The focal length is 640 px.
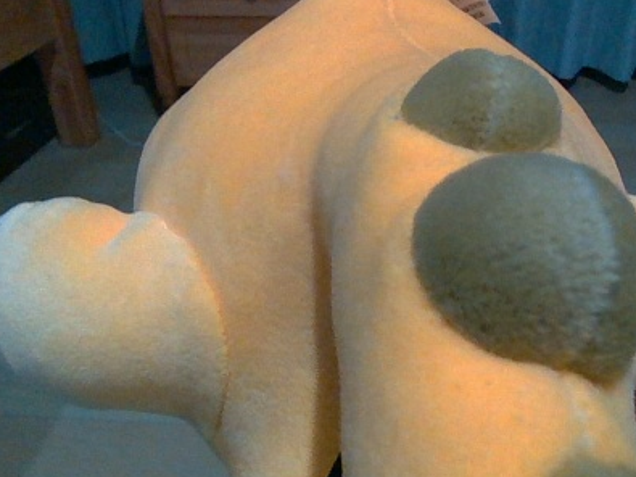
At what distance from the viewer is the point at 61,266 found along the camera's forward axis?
131mm

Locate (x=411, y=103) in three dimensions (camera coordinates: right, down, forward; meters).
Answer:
(0.012, -0.017, 0.079)

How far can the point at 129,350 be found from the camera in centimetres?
12.5

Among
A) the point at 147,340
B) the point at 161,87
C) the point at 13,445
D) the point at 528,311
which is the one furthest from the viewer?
the point at 161,87

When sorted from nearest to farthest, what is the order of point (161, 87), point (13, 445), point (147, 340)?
point (147, 340) < point (13, 445) < point (161, 87)

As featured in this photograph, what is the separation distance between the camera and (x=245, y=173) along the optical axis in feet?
0.410

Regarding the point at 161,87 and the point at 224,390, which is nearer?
the point at 224,390

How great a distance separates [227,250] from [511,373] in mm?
75

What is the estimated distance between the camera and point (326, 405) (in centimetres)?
11.6

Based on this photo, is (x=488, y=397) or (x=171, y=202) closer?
(x=488, y=397)

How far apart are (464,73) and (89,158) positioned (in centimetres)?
135.7

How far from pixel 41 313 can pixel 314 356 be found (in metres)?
0.054

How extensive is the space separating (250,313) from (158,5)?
4.370 ft

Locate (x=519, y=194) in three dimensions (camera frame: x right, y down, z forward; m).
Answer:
(0.019, -0.004, 0.059)

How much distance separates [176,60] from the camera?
1.393 meters

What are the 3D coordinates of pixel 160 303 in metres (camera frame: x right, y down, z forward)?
(-0.029, 0.012, 0.125)

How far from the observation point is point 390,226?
0.069 metres

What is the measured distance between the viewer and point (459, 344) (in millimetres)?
62

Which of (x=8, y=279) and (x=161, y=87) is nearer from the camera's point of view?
(x=8, y=279)

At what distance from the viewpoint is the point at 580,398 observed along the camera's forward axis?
6.0 cm

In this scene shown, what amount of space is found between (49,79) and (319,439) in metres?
1.332

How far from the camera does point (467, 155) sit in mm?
72

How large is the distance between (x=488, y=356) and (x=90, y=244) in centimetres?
9.7
